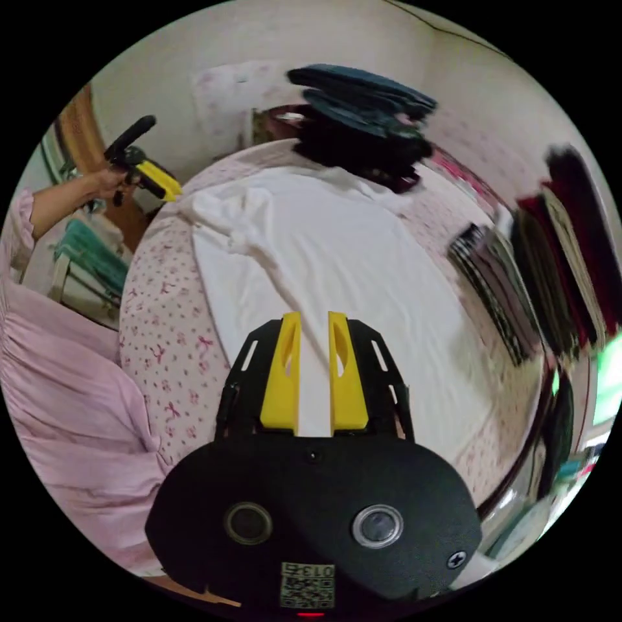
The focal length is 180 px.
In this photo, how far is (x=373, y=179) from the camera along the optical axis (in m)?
0.42

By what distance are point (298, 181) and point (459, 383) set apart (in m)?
0.64

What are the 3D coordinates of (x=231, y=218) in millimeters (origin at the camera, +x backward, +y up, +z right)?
(-364, 221, -182)

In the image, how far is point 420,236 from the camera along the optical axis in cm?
41.0

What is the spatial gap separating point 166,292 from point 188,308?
71 millimetres

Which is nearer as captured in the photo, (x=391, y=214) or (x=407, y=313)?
(x=407, y=313)

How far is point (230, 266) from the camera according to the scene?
0.32 metres

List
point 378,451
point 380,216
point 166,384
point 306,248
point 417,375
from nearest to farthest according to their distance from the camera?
point 378,451
point 166,384
point 417,375
point 306,248
point 380,216

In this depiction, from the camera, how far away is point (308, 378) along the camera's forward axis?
0.26 meters

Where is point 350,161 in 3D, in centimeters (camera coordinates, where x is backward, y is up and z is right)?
(-42.8, 46.1, 12.2)

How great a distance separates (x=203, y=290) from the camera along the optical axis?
29.4cm

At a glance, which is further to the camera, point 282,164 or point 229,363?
point 282,164

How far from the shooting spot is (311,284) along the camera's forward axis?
318 millimetres

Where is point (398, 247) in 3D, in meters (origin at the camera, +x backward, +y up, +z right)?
(-0.381, 0.156, 0.207)

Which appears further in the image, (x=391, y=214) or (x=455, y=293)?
(x=391, y=214)

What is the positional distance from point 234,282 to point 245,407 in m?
0.28

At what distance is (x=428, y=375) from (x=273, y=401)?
319 millimetres

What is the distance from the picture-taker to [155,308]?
0.27 meters

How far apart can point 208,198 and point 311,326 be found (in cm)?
44.7

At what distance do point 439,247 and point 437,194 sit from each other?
36.8 centimetres

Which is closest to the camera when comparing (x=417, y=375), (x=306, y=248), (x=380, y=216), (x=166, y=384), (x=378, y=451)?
(x=378, y=451)

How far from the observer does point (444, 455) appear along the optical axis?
220 mm

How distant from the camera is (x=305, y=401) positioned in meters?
0.25
